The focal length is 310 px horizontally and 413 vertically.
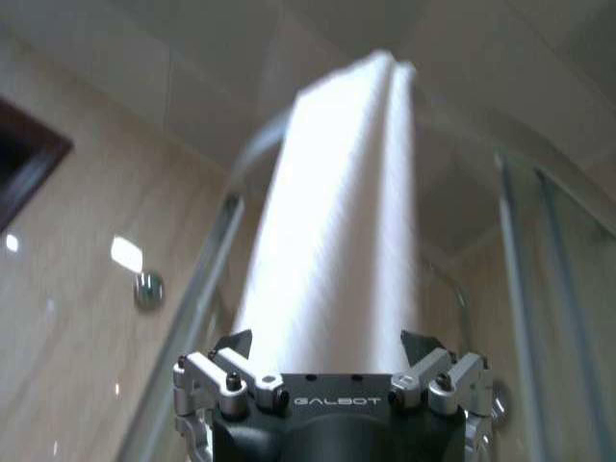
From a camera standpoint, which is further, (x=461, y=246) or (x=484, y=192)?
(x=461, y=246)

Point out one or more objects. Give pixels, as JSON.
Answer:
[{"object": "towel", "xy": [337, 221]}]

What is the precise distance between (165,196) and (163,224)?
8.6 centimetres

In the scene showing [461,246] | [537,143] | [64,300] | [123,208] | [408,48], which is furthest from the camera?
[461,246]

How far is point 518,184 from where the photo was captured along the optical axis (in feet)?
1.575

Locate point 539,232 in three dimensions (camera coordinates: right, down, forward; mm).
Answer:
(329, -6, 449)

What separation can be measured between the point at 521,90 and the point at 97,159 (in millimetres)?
1269

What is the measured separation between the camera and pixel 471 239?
1.211 metres

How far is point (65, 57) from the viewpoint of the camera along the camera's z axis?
1105mm

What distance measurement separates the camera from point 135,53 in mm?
1047

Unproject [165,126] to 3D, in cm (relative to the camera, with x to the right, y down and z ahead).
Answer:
(-55.4, -31.8, 119.2)

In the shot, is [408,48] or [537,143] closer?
[537,143]

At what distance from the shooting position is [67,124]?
3.463 ft

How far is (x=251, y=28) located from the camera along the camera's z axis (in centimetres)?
92.2

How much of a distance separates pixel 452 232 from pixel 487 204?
150 mm

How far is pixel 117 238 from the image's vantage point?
100.1 cm

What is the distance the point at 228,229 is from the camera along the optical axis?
69.4 cm

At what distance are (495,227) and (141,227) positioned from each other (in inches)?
48.84
